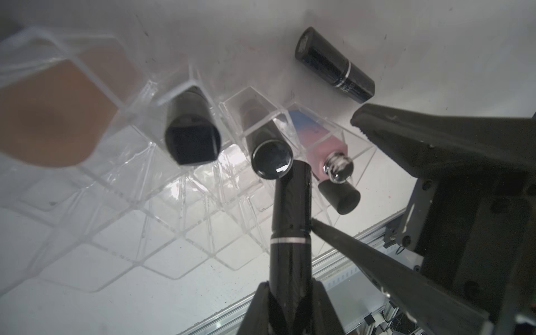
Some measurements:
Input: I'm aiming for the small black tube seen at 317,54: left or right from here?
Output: right
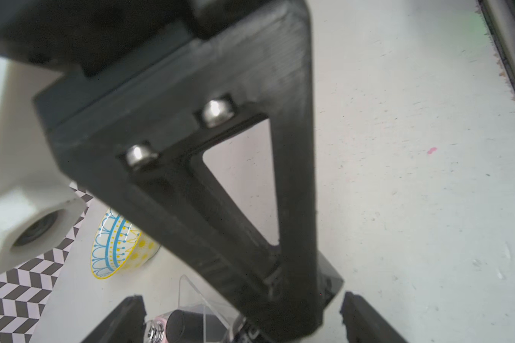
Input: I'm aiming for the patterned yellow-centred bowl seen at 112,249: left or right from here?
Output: left
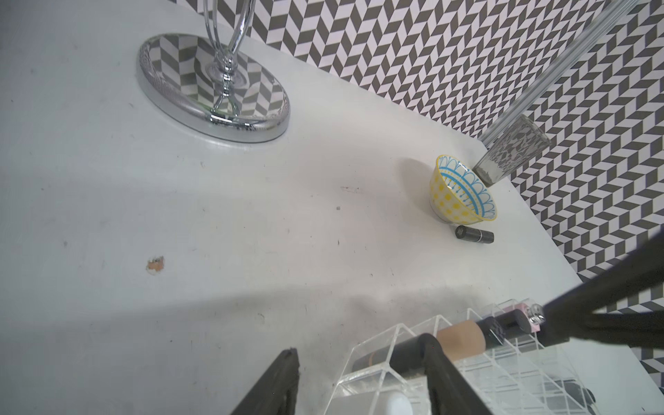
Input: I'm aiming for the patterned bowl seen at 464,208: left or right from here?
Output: right
